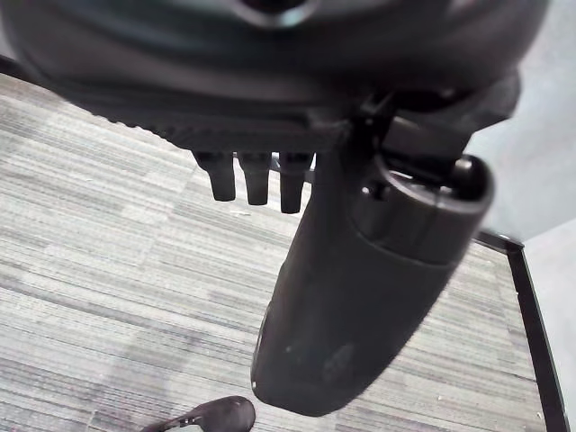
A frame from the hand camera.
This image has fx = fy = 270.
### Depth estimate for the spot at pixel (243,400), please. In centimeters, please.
52.8 cm.

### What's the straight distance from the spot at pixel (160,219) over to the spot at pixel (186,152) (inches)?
9.4 in.

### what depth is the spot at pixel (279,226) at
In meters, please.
0.766 m.

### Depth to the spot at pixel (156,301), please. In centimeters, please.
57.5 cm.

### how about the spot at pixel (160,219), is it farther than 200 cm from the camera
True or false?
False.

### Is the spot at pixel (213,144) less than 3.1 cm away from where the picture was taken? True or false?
False.

